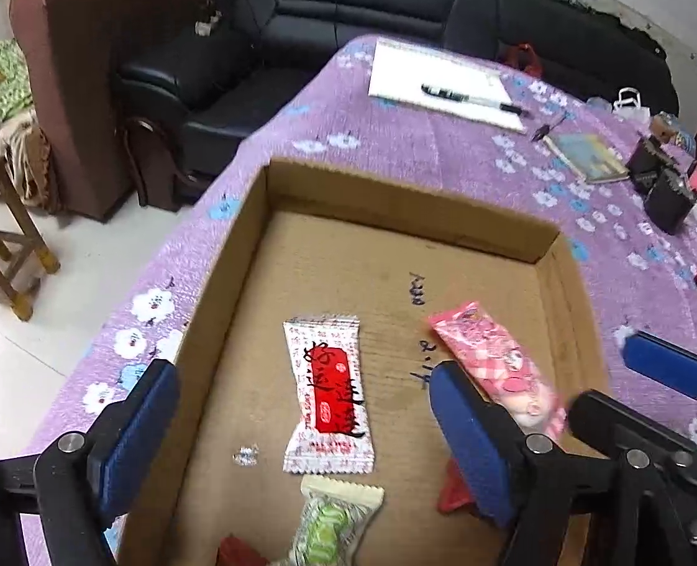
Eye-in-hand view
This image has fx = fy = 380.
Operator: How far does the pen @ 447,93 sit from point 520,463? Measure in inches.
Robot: 16.9 in
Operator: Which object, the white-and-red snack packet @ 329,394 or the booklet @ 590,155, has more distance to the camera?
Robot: the booklet
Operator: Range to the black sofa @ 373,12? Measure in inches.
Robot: 42.3 in
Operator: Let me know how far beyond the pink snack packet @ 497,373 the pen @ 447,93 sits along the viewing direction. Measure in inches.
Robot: 8.8 in
